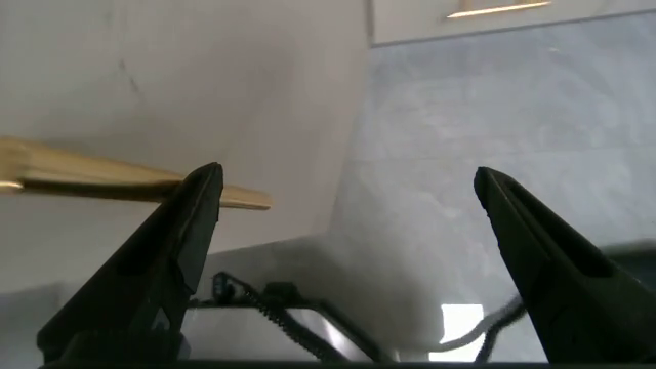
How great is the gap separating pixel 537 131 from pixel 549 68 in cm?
15.0

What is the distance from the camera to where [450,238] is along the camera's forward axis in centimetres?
73.0

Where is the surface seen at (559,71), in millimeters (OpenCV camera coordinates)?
(516, -249, 738)

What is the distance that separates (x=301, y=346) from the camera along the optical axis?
0.526 meters

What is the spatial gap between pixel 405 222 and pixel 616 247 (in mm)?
413

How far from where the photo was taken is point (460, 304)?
724mm

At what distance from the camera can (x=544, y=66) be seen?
2.441 ft

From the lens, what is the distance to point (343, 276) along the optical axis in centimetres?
76.0

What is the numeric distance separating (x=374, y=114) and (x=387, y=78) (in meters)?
0.093

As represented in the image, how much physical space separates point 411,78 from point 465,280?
473 mm

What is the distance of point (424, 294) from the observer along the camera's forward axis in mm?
730

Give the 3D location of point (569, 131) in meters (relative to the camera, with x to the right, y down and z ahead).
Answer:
(0.523, -0.112, 0.716)

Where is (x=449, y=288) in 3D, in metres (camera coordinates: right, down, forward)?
(0.266, 0.226, 0.721)

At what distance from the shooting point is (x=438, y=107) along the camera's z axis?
772mm

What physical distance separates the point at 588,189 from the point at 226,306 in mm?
748

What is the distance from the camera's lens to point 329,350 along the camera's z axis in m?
0.525

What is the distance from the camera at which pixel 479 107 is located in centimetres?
75.6

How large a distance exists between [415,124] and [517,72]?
0.252 meters
